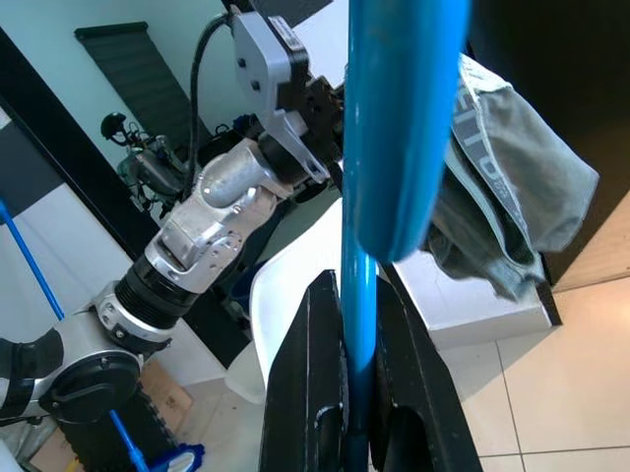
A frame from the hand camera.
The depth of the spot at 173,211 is 30 cm.
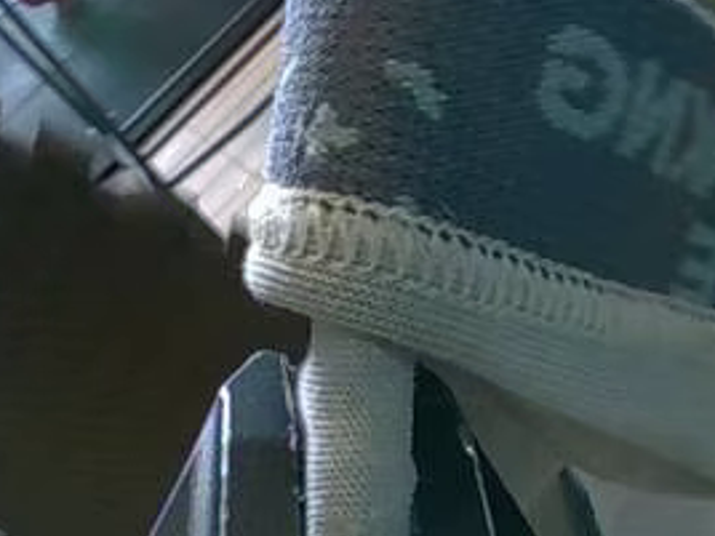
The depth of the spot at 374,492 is 8 cm.
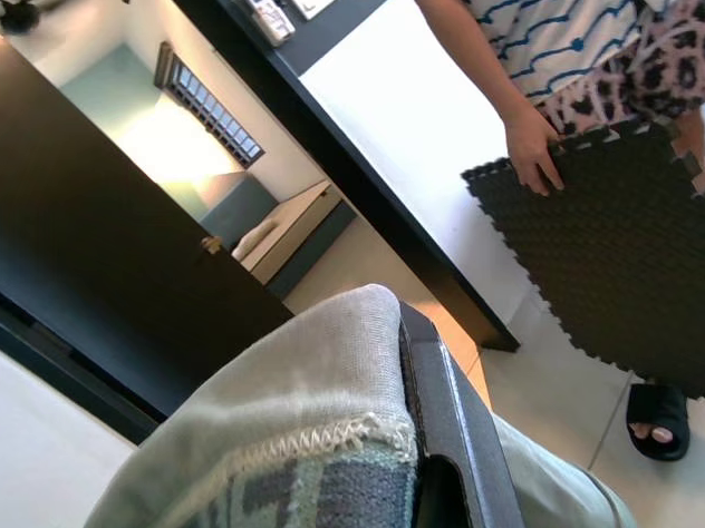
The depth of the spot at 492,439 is 8 cm.
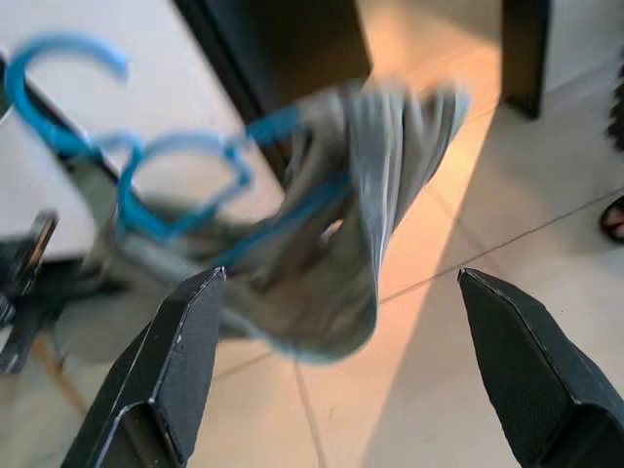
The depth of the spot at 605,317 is 82 cm.
